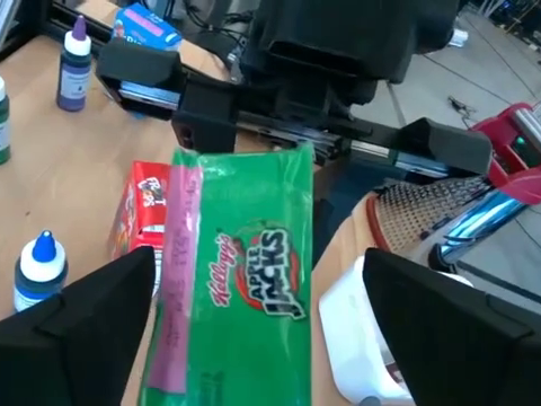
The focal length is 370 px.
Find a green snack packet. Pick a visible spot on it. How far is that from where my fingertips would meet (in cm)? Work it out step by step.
Where the fingertips would meet: at (264, 262), depth ~ 10.9 cm
Green snack packet: at (229, 353), depth ~ 8.1 cm
Ahead = object depth - fingertip depth = 8.1 - 10.9 = -2.8 cm
Right of the fingertips ~ -1.0 cm
Down from the fingertips ~ 1.5 cm
Total distance = sqrt(ahead**2 + right**2 + down**2) = sqrt((-2.8)**2 + (-1.0)**2 + 1.5**2) = 3.3 cm
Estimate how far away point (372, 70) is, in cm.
11.6
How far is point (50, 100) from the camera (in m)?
0.468
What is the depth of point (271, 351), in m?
0.080
